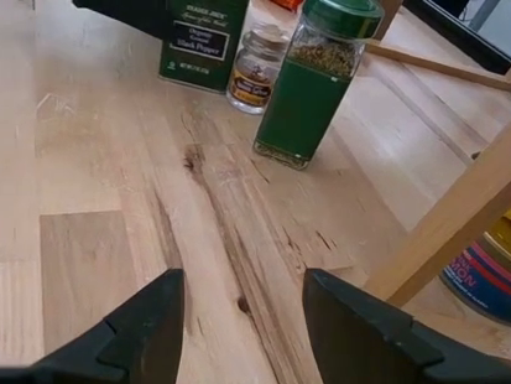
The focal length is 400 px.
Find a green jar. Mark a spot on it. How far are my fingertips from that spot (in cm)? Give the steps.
Where the fingertips would meet: at (247, 291), depth ≈ 10.9 cm
Green jar: at (339, 22), depth ≈ 21.6 cm
Forward = object depth - fingertip depth = 21.6 - 10.9 = 10.7 cm
Right of the fingertips ≈ 6.0 cm
Down from the fingertips ≈ -12.6 cm
Distance = √(forward² + right² + down²) = √(10.7² + 6.0² + (-12.6)²) = 17.6 cm
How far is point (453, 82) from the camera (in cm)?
46.0
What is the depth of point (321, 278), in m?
0.097
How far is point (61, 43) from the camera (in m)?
0.334
